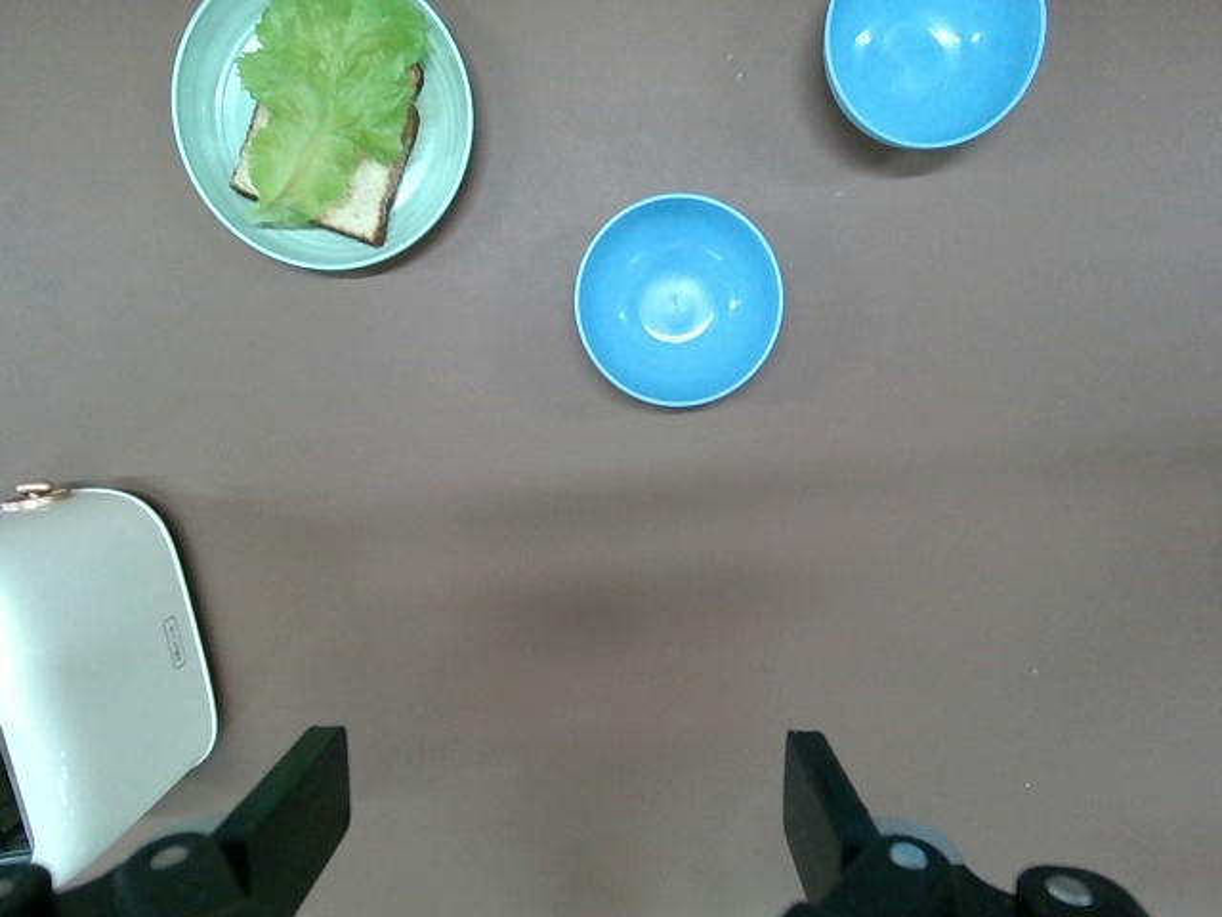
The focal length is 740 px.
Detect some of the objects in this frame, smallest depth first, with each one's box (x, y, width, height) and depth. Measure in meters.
green lettuce leaf: [239, 0, 189, 225], 0.473 m
blue bowl: [825, 0, 221, 149], 0.487 m
light green plate: [172, 0, 302, 271], 0.491 m
bread slice: [231, 65, 193, 181], 0.496 m
blue bowl: [575, 193, 208, 214], 0.509 m

